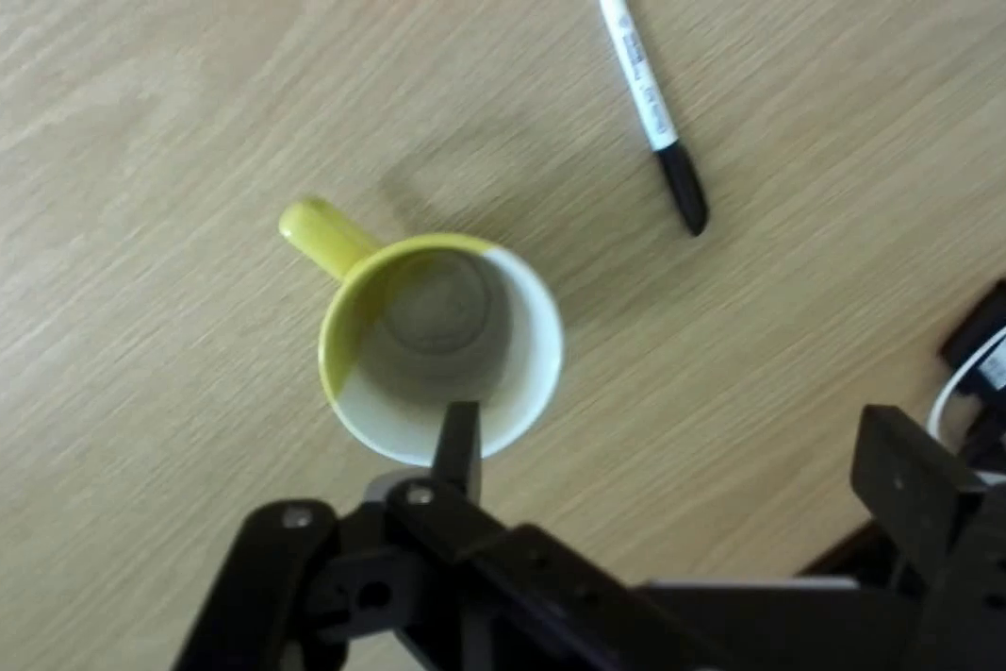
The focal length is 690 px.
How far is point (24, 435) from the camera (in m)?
0.363
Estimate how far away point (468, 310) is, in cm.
38.0
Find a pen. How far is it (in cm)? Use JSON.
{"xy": [671, 154], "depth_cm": 36.7}
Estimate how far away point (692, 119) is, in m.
0.371
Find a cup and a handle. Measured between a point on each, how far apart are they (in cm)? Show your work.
Cup: at (441, 333), depth ≈ 38.2 cm
Handle: at (323, 234), depth ≈ 28.7 cm
Difference in the image plane ≈ 5.3 cm
Depth difference = 38.2 - 28.7 = 9.5 cm
Total distance = √(difference in the image plane² + depth difference²) = √(5.3² + 9.5²) = 10.9 cm
